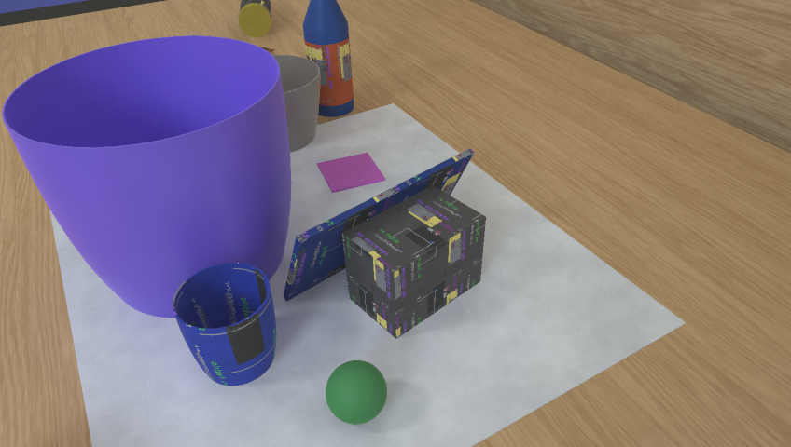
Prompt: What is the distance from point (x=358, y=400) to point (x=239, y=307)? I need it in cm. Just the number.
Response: 13.1

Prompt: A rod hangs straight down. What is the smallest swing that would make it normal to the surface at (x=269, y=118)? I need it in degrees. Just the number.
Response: 90

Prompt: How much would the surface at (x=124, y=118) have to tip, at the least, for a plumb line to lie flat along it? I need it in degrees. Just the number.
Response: 3

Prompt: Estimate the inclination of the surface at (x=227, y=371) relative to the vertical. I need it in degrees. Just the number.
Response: 8

